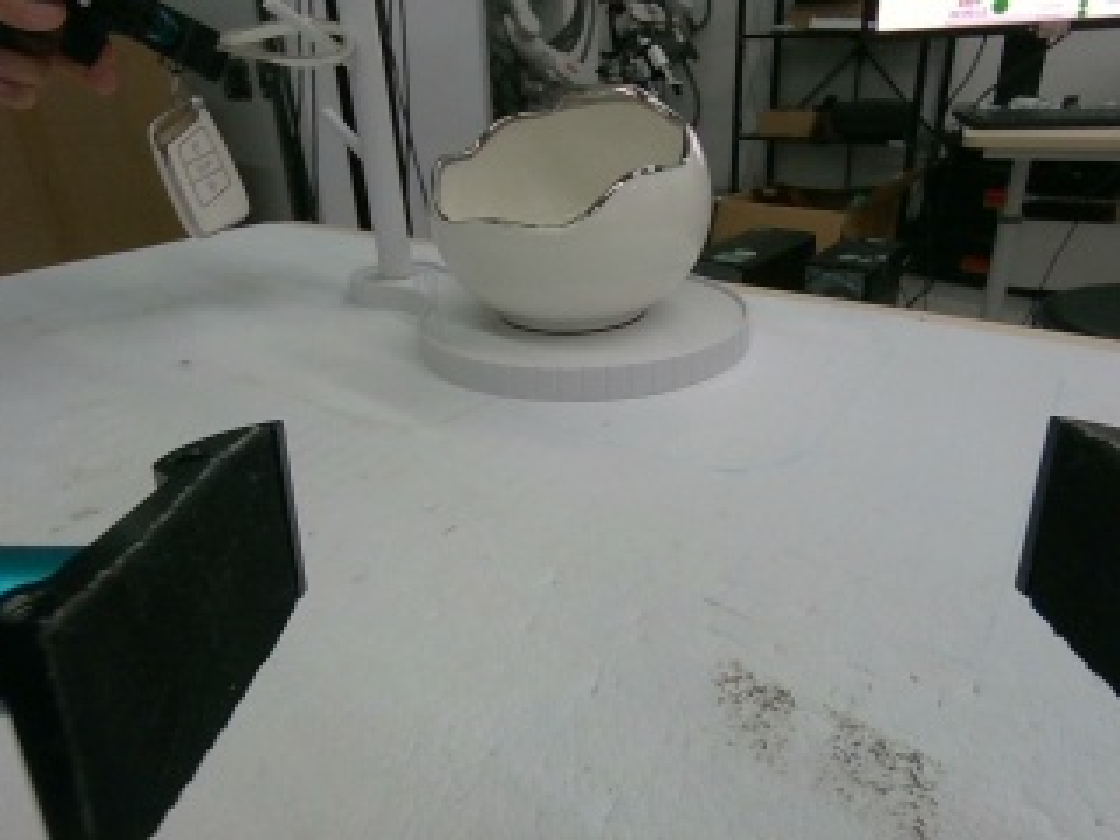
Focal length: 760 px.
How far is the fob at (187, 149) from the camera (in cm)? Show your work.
Actual size ≈ 6.6 cm
Edges: (168, 106), (224, 230)
Size in pixels = √((224 - 168)² + (230 - 106)²) = 136 px
Depth = focal length · actual size / size in pixels = 760 · 6.6 / 136 = 36.9 cm
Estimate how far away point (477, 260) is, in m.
0.34
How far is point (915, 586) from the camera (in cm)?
20.6
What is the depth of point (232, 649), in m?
0.08
